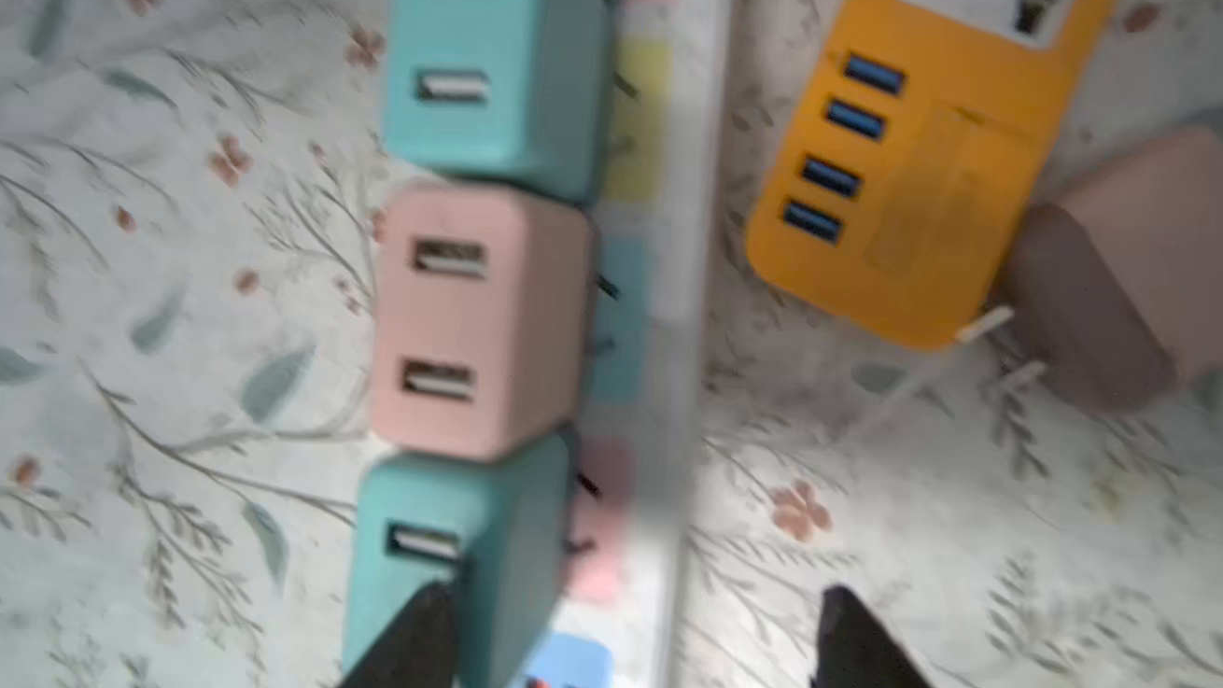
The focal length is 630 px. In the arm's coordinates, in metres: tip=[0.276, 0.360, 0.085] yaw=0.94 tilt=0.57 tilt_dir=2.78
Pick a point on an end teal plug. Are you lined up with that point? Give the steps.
End teal plug: at (414, 503)
Going straight down, the gripper lands at: (680, 535)
Offset right in the image ≈ -0.037 m
Offset up in the image ≈ 0.016 m
Image right, in the arm's axes = (cos(yaw), sin(yaw)) = (cos(0.94), sin(0.94)) = (0.590, 0.808)
Image up, in the arm's axes = (-sin(yaw), cos(yaw)) = (-0.808, 0.590)
Move = offset right × image right + offset up × image up = -0.037 × (0.590, 0.808) + 0.016 × (-0.808, 0.590) = (-0.035, -0.020) m
Goal = tip + move = (0.276, 0.360) + (-0.035, -0.020) = (0.241, 0.340) m
Distance to move = √((-0.035)² + (-0.020)²) = 0.040 m
Lined up (within 0.02 m)? 0.040 ≥ 0.02, so no
